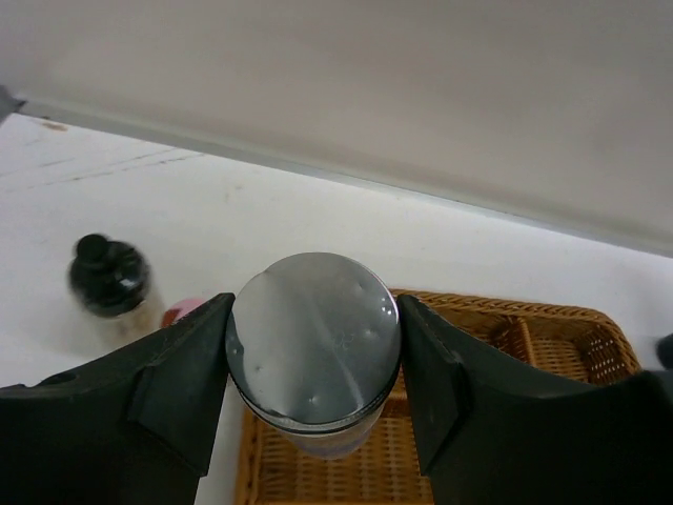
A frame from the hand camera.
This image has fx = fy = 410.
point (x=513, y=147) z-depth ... 520 mm
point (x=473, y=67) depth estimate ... 434 mm
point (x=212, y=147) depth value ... 549 mm
